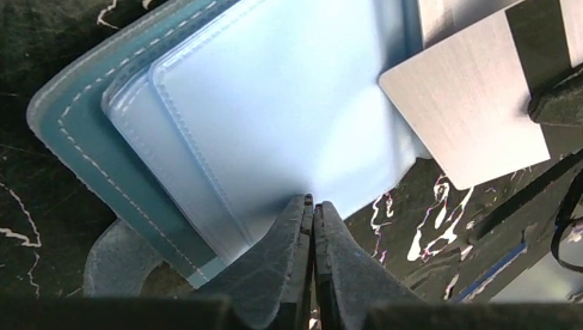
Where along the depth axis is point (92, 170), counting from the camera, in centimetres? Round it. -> 10 cm.
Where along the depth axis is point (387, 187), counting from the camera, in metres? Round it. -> 0.17 m.
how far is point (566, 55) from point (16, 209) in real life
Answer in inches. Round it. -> 5 in.
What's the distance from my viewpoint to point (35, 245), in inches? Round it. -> 4 in.
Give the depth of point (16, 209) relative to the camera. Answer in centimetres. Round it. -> 10 cm.
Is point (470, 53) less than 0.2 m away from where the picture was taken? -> Yes.
